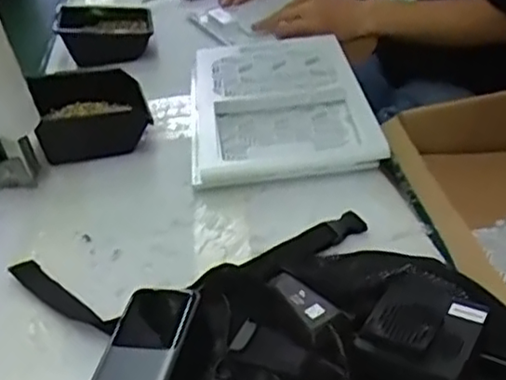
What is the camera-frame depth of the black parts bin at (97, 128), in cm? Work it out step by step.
Opposite edges: (34, 131), (150, 112)
Actual span across the line of sight ≈ 14.4 cm
Span in the image = sqrt((150 - 34)^2 + (131 - 112)^2) = 118 px
Focal length ≈ 650 px
Distance from the camera = focal length * actual span / span in the image = 650 * 14.4 / 118 = 79.3 cm
